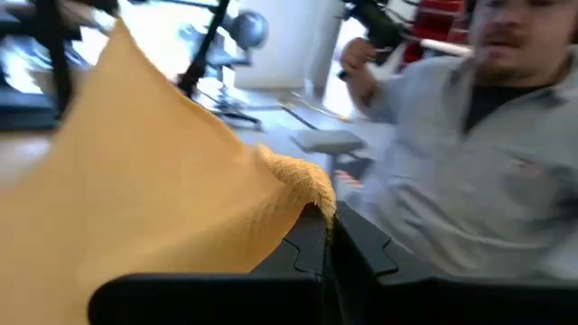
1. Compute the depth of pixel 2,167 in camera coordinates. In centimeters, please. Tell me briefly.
That's 50.1 cm.
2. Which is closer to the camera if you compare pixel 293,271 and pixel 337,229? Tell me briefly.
Pixel 293,271 is nearer.
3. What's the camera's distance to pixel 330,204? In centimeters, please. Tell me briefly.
Looks like 9.8 cm.
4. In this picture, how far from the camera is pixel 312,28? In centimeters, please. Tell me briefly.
Depth: 389.2 cm.
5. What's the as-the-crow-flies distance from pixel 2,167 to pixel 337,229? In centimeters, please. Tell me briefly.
Best guess: 66.0 cm.
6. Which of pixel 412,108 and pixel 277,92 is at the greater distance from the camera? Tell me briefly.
That would be pixel 277,92.
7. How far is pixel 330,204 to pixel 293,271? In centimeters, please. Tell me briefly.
About 4.2 cm.
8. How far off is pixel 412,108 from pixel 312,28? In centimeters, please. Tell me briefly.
approx 374.5 cm
